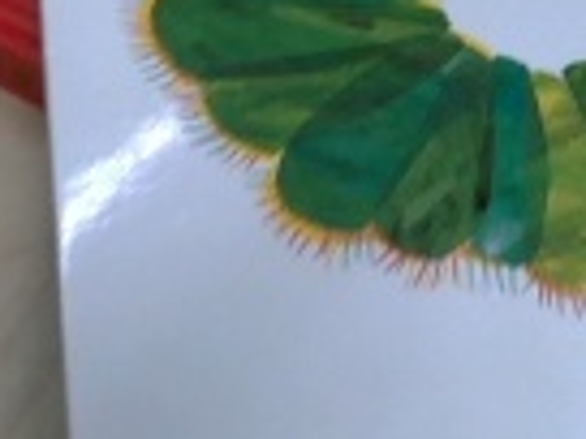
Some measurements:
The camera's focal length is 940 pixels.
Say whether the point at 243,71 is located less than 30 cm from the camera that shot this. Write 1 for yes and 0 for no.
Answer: 1
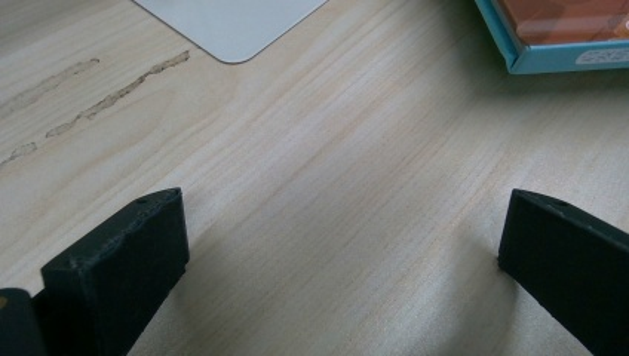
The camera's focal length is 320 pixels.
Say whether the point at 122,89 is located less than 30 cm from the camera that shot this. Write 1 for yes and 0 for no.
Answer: 1
